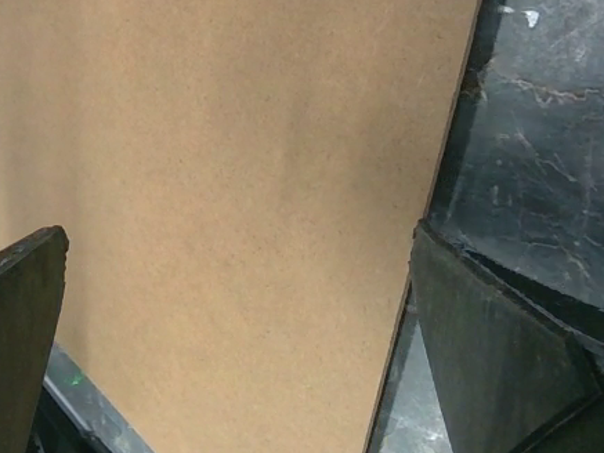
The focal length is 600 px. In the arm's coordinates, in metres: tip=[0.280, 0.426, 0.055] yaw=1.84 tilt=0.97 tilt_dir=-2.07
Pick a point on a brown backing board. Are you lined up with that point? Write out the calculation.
Brown backing board: pixel (194, 0)
Spot straight below the gripper: (338, 201)
Error right in the picture ≈ -0.062 m
Error up in the picture ≈ 0.058 m
Picture right, in the arm's axes = (cos(yaw), sin(yaw)) = (cos(1.84), sin(1.84)) = (-0.266, 0.964)
Picture up, in the arm's axes = (-sin(yaw), cos(yaw)) = (-0.964, -0.266)
Move = error right × picture right + error up × picture up = -0.062 × (-0.266, 0.964) + 0.058 × (-0.964, -0.266) = (-0.039, -0.075) m
Target = tip + move = (0.280, 0.426) + (-0.039, -0.075) = (0.241, 0.351) m
Length of the move = √((-0.039)² + (-0.075)²) = 0.085 m
Lined up (within 0.02 m)? 0.085 ≥ 0.02, so no
